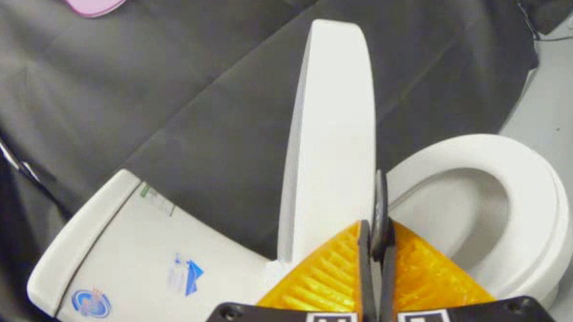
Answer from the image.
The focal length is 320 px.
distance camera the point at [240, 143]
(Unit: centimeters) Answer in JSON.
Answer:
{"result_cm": 72.6}
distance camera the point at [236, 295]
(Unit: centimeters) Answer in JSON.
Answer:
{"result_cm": 44.5}
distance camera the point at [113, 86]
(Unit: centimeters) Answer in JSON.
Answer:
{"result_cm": 62.2}
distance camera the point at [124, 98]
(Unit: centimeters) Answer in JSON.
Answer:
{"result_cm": 63.6}
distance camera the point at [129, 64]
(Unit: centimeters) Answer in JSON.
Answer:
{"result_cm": 62.0}
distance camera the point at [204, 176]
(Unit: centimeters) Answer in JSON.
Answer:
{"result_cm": 72.3}
